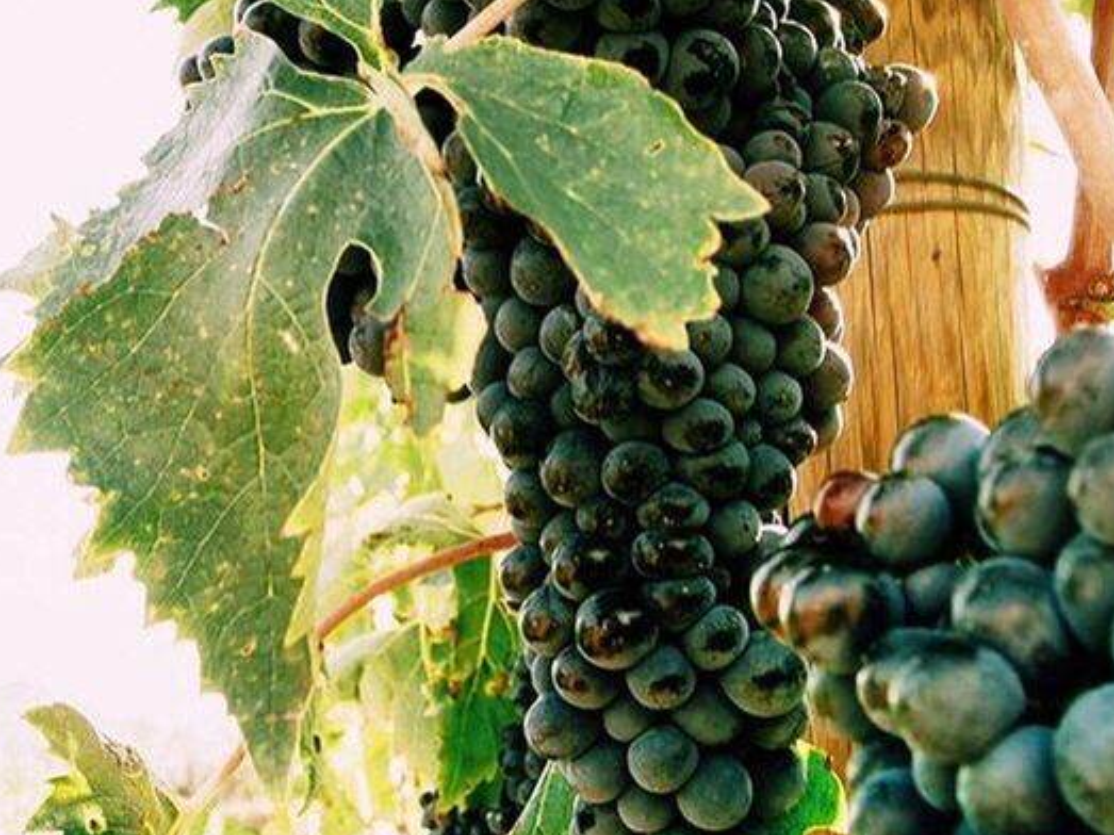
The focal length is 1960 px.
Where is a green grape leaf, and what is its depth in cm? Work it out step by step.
Position in the image: (233, 356)
Edges: (260, 770), (277, 56)
Size in the image = √((277 − 260)² + (770 − 56)²) = 714 px
True size ≈ 12.8 cm
Depth = focal length × true size / size in the image = 1960 × 12.8 / 714 = 35.1 cm
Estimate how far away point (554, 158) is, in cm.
30.8
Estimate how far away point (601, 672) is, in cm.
38.5
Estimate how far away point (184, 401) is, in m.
0.35
